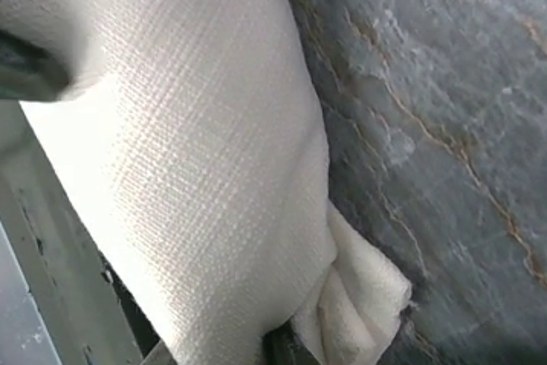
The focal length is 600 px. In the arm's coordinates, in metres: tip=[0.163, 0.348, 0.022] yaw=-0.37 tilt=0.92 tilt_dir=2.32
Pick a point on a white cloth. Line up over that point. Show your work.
White cloth: pixel (185, 144)
Spot straight below the gripper: (278, 321)
Error right in the picture ≈ 0.010 m, ignoring height (the point only appears left of the landing spot because of the viewpoint)
Error up in the picture ≈ 0.059 m
Picture right, in the arm's axes = (cos(yaw), sin(yaw)) = (cos(-0.37), sin(-0.37)) = (0.932, -0.362)
Picture up, in the arm's axes = (-sin(yaw), cos(yaw)) = (0.362, 0.932)
Move = error right * picture right + error up * picture up = 0.010 * (0.932, -0.362) + 0.059 * (0.362, 0.932) = (0.031, 0.051) m
Target = tip + move = (0.163, 0.348) + (0.031, 0.051) = (0.194, 0.399) m
Length of the move = sqrt(0.031^2 + 0.051^2) = 0.060 m
Already lined up (within 0.02 m)? 0.060 >= 0.02, so no
